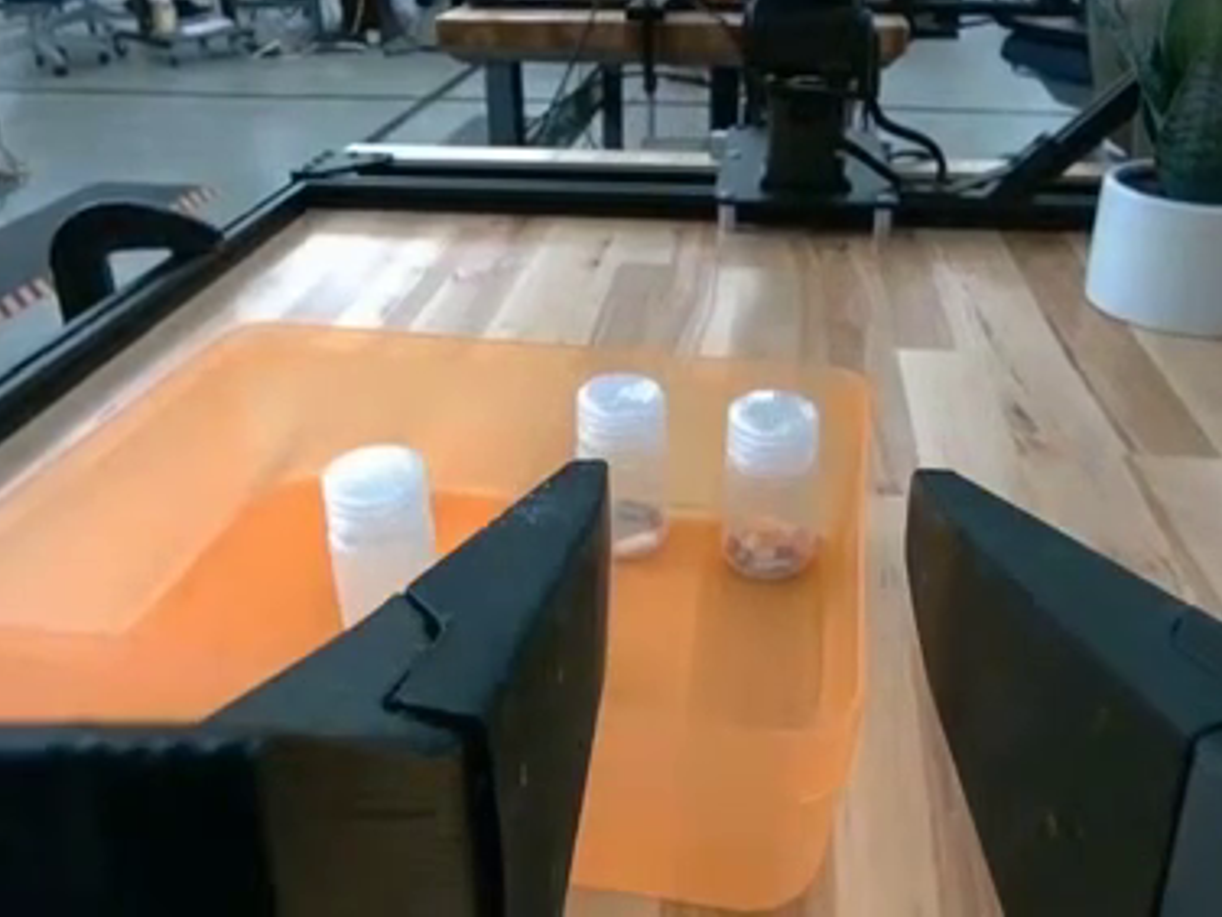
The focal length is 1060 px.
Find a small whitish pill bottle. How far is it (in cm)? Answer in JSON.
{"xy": [378, 482], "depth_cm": 32.7}
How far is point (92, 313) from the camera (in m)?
0.570
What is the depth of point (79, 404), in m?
0.504
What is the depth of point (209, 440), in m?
0.402
